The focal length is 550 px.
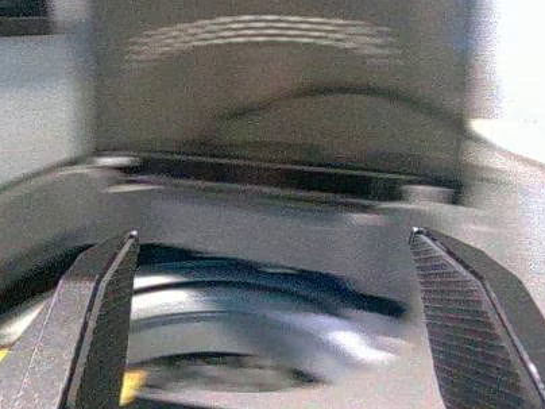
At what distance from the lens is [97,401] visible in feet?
0.256

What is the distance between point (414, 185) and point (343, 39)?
0.147 m

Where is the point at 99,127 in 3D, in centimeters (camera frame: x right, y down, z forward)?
(-20.0, -8.9, 61.0)

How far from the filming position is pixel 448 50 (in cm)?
47.1

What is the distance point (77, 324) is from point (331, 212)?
460mm

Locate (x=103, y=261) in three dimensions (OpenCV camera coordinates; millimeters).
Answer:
(-30, 10, 95)

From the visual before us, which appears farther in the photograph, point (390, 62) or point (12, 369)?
point (390, 62)

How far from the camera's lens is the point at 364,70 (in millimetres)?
501

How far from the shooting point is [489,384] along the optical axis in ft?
0.275

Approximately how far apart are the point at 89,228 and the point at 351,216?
11.22 inches

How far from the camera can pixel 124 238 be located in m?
0.107

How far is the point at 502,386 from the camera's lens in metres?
0.080

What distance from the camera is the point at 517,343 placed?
78 mm

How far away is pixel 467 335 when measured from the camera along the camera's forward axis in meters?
0.091

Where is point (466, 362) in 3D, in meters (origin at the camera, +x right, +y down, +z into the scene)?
(0.031, 0.025, 0.092)

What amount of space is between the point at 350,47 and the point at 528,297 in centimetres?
44.4

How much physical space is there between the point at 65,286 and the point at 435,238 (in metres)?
0.070

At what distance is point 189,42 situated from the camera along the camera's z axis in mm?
557

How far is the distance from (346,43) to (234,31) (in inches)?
4.53
